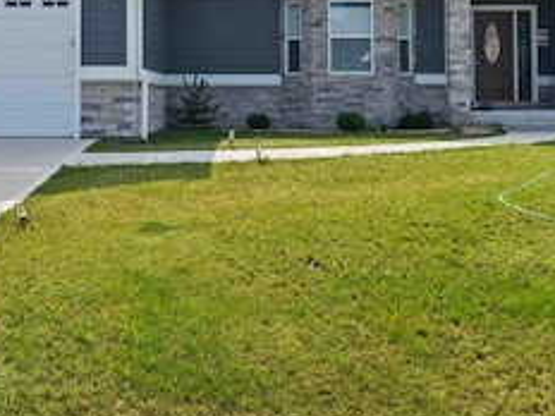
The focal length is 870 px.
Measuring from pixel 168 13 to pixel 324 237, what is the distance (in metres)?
11.2

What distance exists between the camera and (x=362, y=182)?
9.48 meters

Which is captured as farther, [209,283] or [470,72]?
[470,72]

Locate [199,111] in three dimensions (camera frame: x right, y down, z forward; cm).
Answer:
(-154, -192, 1699)

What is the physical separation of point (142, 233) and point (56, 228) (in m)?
0.74

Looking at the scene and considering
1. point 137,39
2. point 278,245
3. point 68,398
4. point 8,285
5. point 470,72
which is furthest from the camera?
point 470,72

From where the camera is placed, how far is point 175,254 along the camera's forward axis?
258 inches

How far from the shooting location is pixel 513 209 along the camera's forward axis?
7.80m

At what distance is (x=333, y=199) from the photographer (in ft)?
27.4

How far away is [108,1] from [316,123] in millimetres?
4939

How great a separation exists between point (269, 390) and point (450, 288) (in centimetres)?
184

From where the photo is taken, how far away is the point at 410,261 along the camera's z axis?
21.3ft

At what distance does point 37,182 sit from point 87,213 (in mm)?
1962

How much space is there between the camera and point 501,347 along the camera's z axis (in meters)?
5.31

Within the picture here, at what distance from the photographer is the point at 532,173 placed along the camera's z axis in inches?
381

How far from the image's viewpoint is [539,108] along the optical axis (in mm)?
17859

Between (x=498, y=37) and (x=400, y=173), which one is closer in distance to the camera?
(x=400, y=173)

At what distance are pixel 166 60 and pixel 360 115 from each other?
4.01m

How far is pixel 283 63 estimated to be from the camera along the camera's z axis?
56.2 ft

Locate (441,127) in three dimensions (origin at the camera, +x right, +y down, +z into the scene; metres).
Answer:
(3.18, -1.59, 17.05)

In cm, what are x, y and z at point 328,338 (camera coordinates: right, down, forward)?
(30, 77, 534)

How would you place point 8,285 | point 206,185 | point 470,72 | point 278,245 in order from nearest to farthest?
point 8,285, point 278,245, point 206,185, point 470,72

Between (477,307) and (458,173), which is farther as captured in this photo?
(458,173)
